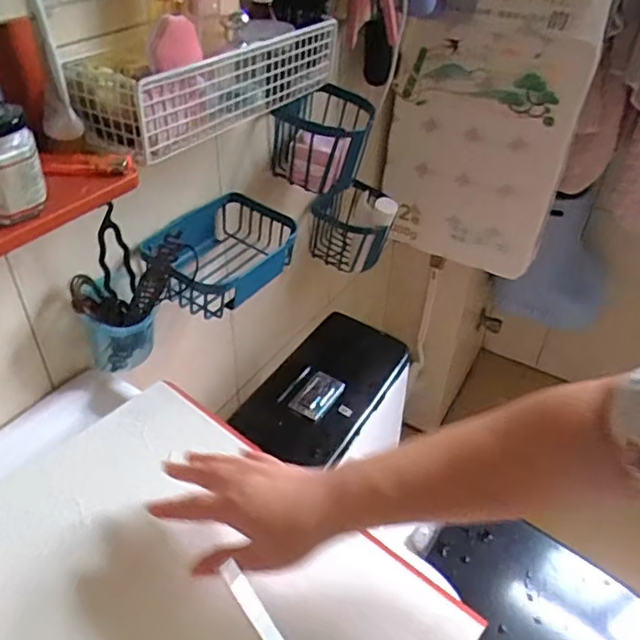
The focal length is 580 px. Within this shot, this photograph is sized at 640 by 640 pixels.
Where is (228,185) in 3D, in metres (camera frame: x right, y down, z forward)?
(-0.131, -0.191, 0.807)

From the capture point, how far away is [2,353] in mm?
545

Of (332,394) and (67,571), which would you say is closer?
(67,571)

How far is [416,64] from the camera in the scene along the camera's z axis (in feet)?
3.05

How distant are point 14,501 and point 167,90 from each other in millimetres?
383

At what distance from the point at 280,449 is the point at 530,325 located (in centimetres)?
108.5

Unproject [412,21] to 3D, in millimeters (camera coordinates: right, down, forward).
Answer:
(134, -437, 841)

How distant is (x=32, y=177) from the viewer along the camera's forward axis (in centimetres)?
37.1

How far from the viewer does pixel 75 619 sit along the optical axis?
42.6cm

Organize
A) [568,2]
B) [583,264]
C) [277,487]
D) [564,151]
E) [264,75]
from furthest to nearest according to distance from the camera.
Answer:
[583,264] → [564,151] → [568,2] → [264,75] → [277,487]

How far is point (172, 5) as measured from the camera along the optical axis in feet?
1.69

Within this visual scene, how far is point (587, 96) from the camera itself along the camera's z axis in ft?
2.99

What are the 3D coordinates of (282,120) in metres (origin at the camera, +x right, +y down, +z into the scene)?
(-0.049, -0.259, 0.738)

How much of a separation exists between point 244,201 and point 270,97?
0.574ft

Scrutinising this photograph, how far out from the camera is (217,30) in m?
0.55

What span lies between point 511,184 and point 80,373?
0.77 metres

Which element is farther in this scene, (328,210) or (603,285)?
(603,285)

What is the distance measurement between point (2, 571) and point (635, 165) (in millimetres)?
1072

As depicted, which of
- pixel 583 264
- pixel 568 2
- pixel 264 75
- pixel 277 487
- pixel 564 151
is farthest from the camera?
pixel 583 264

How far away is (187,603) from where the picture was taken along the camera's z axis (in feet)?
1.44

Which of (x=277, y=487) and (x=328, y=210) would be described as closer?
(x=277, y=487)

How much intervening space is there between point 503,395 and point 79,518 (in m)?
1.60

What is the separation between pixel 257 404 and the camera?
775mm
